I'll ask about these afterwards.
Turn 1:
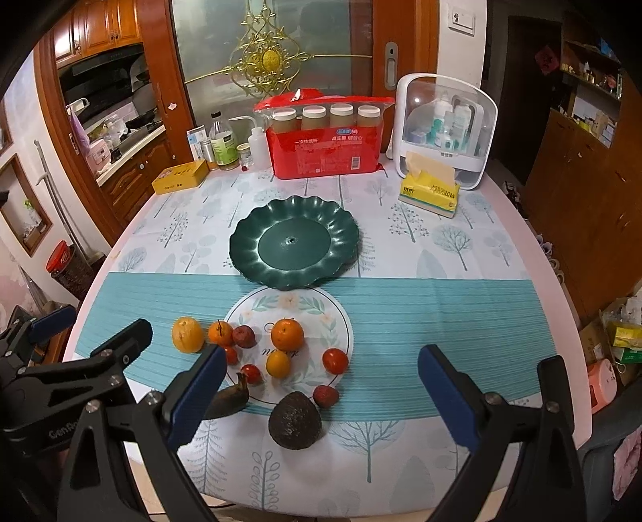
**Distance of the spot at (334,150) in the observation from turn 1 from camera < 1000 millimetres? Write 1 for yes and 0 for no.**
1

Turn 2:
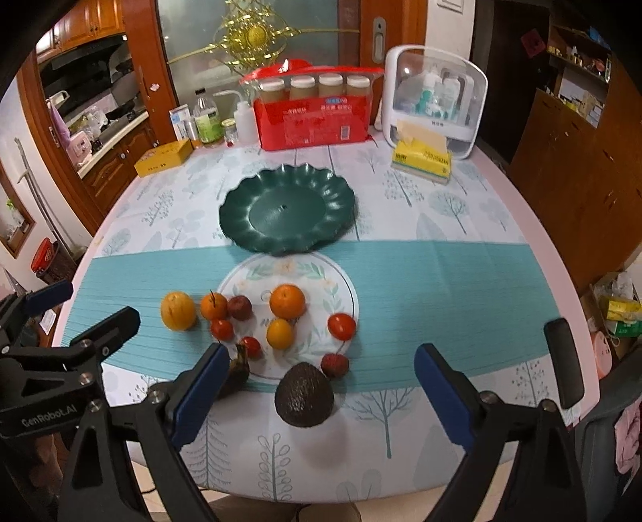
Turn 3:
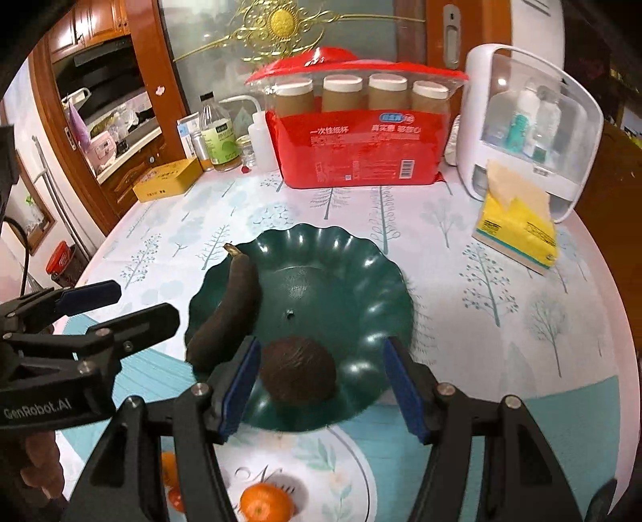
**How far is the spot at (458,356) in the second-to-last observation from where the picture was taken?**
Approximately 277 millimetres.

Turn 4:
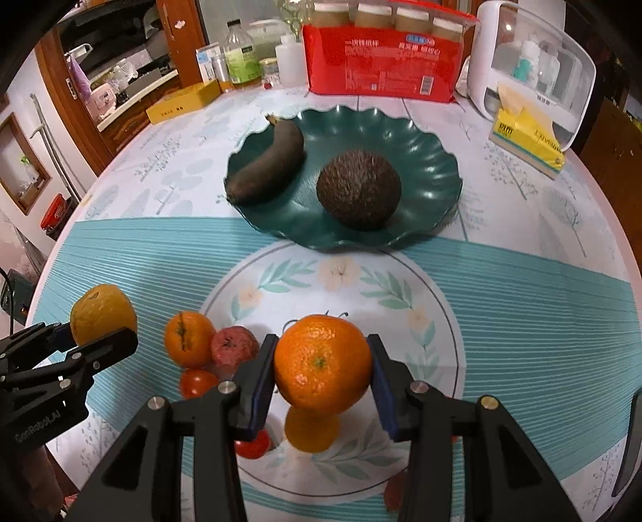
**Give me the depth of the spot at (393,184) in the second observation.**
It's about 478 millimetres away.

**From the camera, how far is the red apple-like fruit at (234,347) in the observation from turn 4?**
Its depth is about 138 millimetres.

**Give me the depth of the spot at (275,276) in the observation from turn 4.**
Roughly 189 millimetres.

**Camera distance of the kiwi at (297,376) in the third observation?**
The camera is 168 millimetres from the kiwi at (297,376) in the third observation.

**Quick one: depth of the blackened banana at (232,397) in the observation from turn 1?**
Close to 261 millimetres.

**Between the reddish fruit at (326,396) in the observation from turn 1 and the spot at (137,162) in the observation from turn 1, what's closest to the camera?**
The reddish fruit at (326,396) in the observation from turn 1 is closest.

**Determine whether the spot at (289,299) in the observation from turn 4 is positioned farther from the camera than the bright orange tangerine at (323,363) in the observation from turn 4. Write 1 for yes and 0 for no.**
1

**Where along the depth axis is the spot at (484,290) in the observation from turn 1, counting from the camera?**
Looks like 378 millimetres.

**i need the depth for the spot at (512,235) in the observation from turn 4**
It's 195 millimetres away.

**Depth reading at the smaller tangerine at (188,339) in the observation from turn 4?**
Estimated at 134 millimetres.

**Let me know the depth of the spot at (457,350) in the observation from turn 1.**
It's roughly 318 millimetres from the lens.

